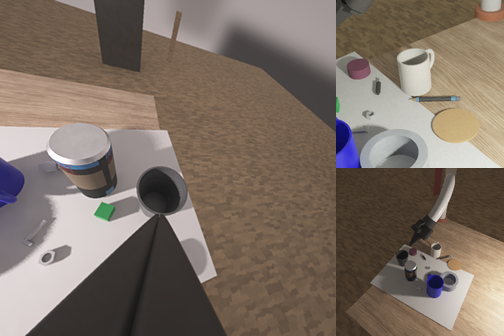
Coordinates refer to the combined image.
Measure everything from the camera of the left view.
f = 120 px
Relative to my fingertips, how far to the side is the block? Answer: 9.8 cm to the left
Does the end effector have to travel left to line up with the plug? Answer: yes
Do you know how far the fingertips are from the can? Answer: roughly 10.4 cm
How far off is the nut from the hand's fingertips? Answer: roughly 19.0 cm
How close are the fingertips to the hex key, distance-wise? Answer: roughly 20.8 cm
